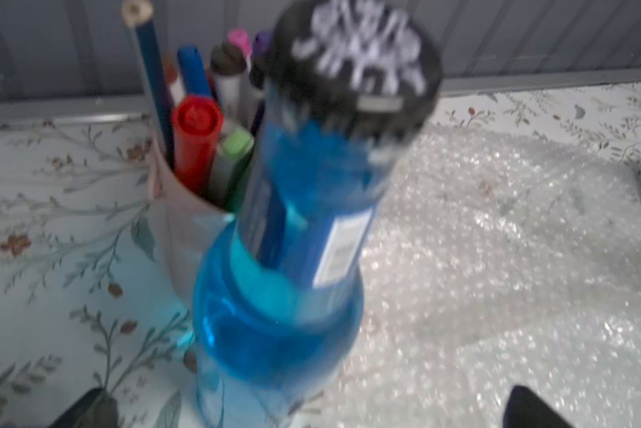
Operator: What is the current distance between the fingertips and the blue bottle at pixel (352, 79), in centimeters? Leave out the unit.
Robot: 7.4
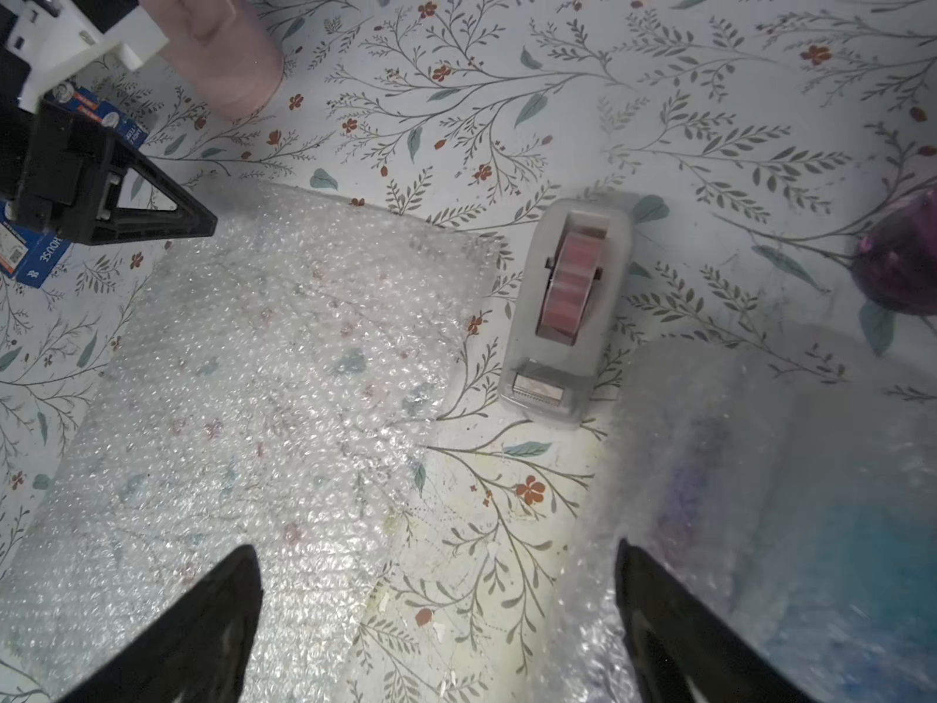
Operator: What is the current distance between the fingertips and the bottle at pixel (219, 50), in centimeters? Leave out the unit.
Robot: 42.3
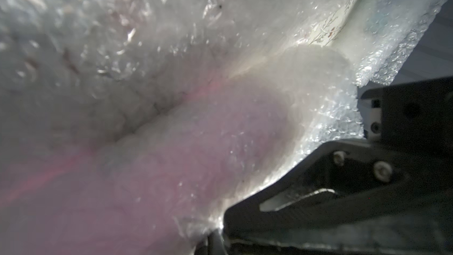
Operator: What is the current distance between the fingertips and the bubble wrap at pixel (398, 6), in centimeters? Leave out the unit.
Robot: 31.8
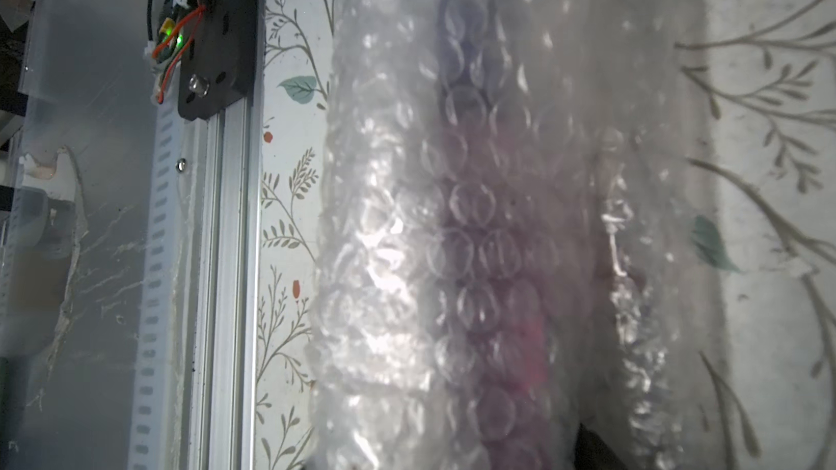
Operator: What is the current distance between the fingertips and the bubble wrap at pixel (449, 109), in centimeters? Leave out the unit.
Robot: 8.3
